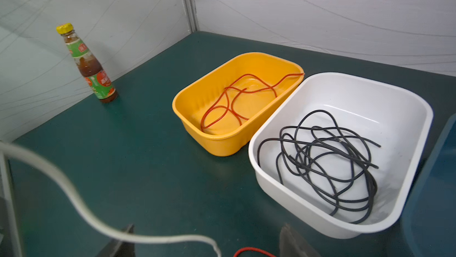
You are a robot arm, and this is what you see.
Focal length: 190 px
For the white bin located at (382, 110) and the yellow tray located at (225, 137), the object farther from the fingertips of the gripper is the white bin.
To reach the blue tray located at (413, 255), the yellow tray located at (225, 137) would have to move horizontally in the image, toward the right.
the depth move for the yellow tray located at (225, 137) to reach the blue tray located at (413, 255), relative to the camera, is closer
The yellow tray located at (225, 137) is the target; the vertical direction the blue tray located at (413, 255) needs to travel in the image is up.
